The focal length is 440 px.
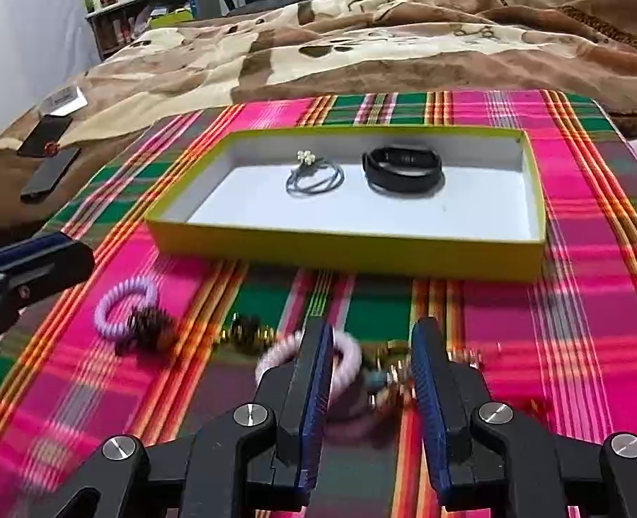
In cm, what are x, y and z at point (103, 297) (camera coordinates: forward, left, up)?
(29.4, 15.9, -3.1)

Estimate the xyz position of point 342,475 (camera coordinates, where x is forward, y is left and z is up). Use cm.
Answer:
(18.1, -0.8, -9.8)

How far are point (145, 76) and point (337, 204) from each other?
0.888m

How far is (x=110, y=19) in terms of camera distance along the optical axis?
216.9 centimetres

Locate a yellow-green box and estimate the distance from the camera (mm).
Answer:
(344,253), 270 mm

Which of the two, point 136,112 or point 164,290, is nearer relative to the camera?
point 164,290

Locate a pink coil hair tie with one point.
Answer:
(287,349)

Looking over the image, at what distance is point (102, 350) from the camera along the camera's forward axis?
0.264 metres

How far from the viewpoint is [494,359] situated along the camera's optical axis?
210 millimetres

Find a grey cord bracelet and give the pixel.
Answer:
(316, 177)

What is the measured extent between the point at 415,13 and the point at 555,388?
44.56 inches

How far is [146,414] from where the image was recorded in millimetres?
222

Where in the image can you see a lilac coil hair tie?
(126,306)

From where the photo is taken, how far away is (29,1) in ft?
5.100

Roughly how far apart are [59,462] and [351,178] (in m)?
0.306

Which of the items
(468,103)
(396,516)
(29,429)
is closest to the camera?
(396,516)

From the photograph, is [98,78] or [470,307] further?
[98,78]

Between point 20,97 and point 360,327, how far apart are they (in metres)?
2.146

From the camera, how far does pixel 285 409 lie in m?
0.085

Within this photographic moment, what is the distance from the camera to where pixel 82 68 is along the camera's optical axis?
2.071 m

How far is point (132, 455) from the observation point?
7.0 cm

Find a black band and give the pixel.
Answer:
(404, 172)
